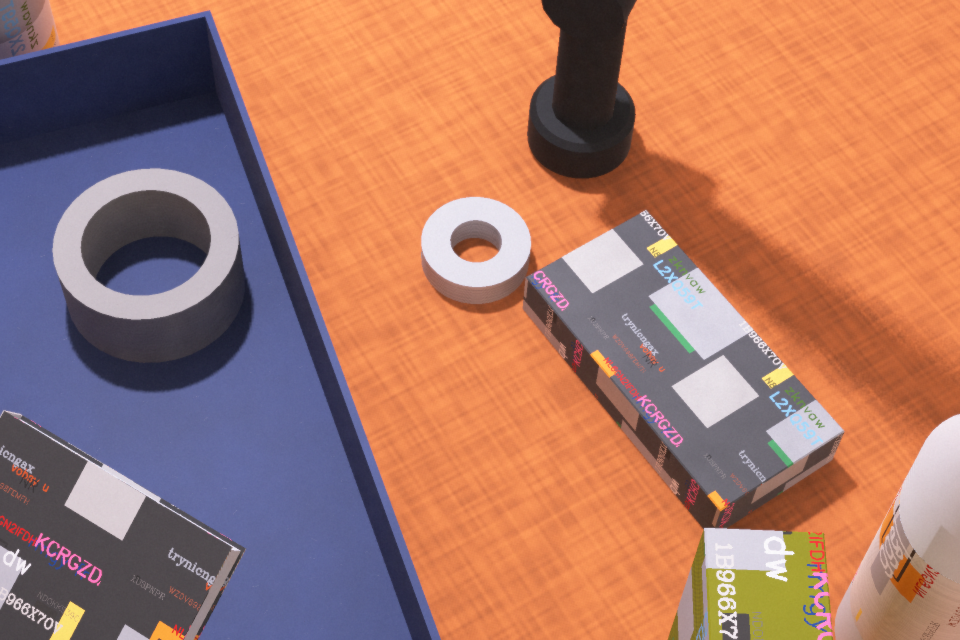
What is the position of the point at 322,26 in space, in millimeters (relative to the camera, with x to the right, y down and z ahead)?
(-108, -200, 1177)

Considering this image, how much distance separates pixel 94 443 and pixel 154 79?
0.832 ft

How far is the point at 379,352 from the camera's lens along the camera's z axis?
1.039m

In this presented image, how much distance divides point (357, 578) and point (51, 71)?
0.376m

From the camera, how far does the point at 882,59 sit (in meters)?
1.178

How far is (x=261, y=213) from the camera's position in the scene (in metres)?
1.078

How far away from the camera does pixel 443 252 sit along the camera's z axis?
1056 millimetres

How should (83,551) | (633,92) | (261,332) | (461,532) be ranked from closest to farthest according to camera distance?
(83,551)
(461,532)
(261,332)
(633,92)

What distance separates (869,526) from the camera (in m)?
0.987

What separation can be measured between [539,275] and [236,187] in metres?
0.211

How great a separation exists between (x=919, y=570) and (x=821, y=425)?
0.562 ft

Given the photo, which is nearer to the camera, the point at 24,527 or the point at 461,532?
the point at 24,527

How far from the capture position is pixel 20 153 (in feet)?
3.630

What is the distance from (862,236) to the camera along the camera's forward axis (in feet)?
3.598

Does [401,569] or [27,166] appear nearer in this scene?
[401,569]

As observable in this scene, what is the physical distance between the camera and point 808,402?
0.988 meters

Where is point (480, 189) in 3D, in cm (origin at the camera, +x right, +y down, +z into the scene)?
(0.0, -8.4, 110.7)
